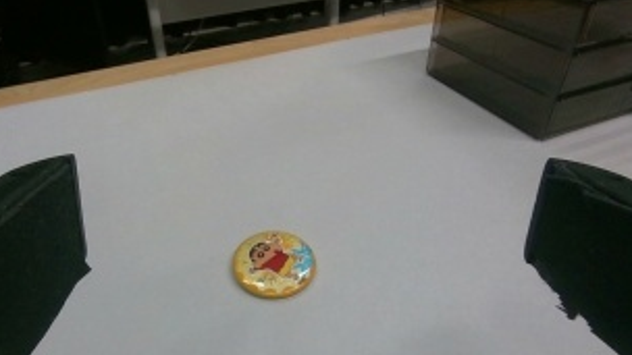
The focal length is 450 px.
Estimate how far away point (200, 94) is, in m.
0.419
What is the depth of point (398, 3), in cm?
254.6
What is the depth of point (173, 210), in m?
0.285
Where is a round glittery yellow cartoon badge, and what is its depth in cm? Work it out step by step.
Location: (273, 264)
Opposite edges: (233, 264), (314, 264)
Size in pixels = 314 - 233 = 81 px
Physical size ≈ 4.3 cm
Depth = focal length · physical size / size in pixels = 450 · 4.3 / 81 = 23.9 cm
